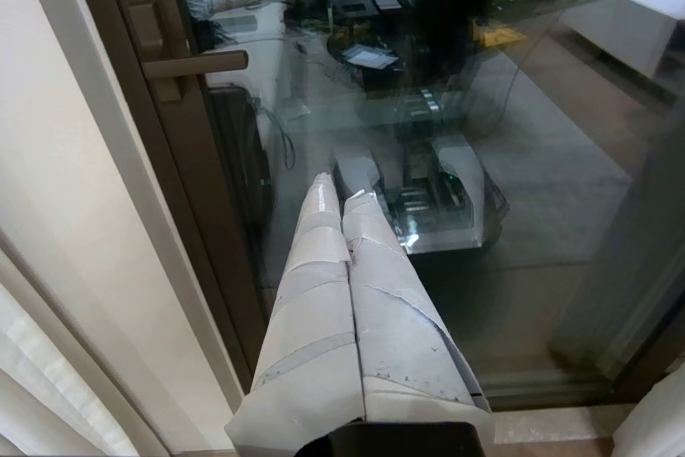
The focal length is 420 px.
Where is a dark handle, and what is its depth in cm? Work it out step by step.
Position in the image: (192, 63)
Edge pixels: (144, 70), (249, 58)
Span in the image = sqrt((249 - 144)^2 + (70 - 58)^2) = 106 px
True span ≈ 11.8 cm
Distance = focal length * true span / span in the image = 420 * 11.8 / 106 = 46.8 cm
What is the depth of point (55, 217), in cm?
51.0
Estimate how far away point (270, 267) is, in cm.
78.3
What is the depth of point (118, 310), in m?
0.639
